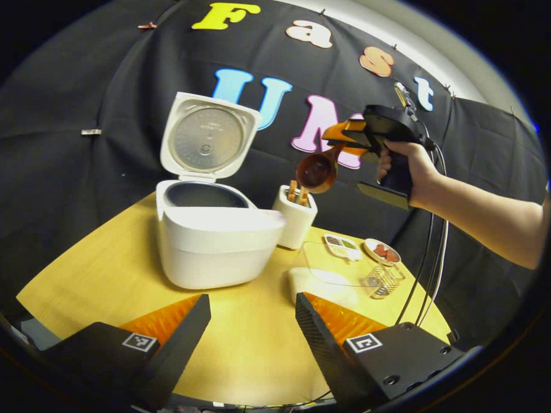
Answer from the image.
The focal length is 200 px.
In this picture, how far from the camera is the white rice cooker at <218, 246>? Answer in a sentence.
The white rice cooker at <218, 246> is at a depth of 29.4 cm.
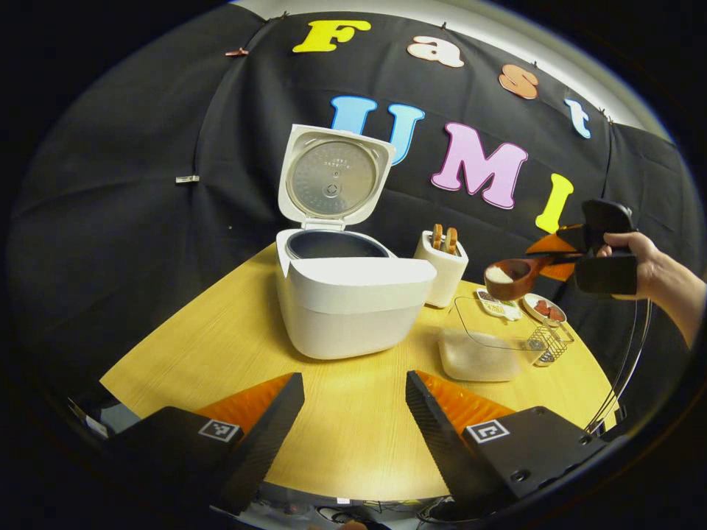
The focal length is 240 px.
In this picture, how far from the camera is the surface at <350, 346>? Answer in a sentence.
The surface at <350, 346> is at a depth of 34.2 cm.
